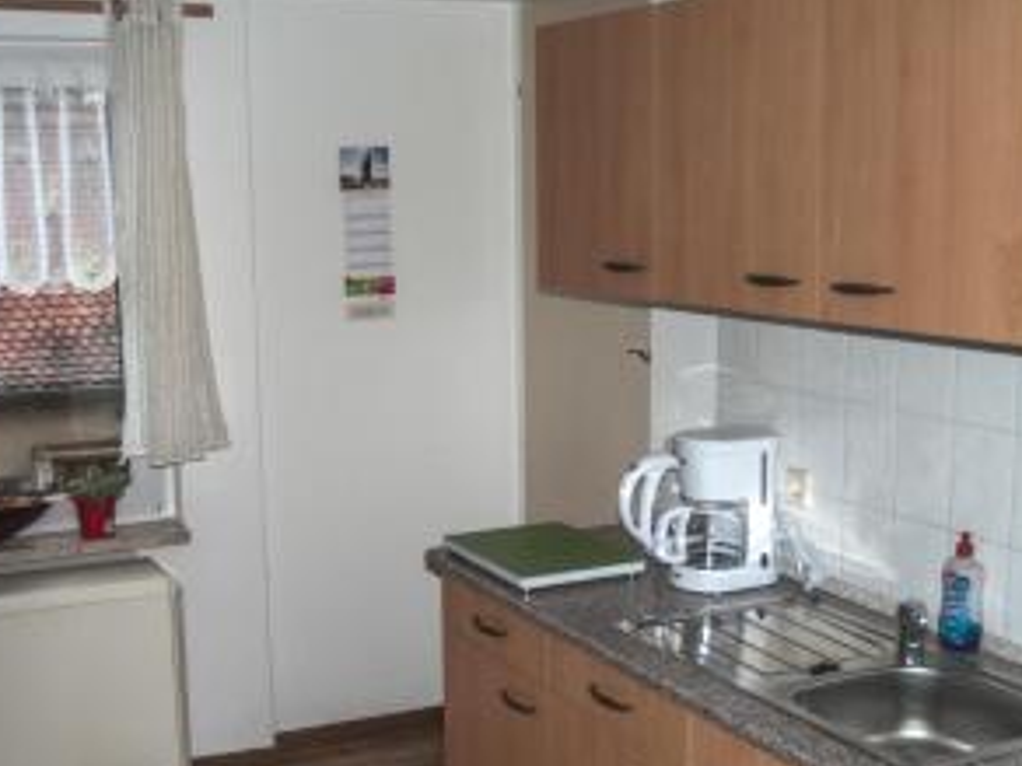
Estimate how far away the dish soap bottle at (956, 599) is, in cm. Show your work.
Edges: (960, 530), (960, 654)
Actual size ≈ 22.4 cm
Size in the image = 654 - 530 = 124 px
Focal length ≈ 1470 px
Distance = focal length × actual size / size in the image = 1470 × 22.4 / 124 = 265.5 cm
